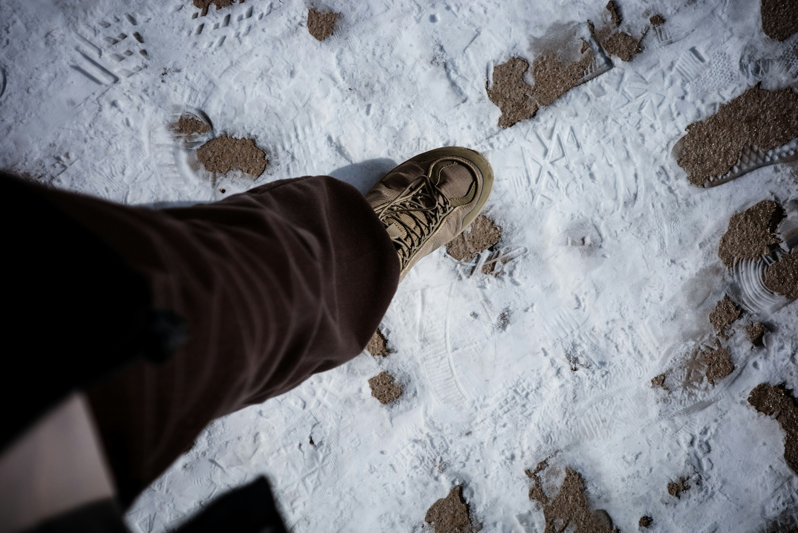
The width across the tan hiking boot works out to 102 mm.
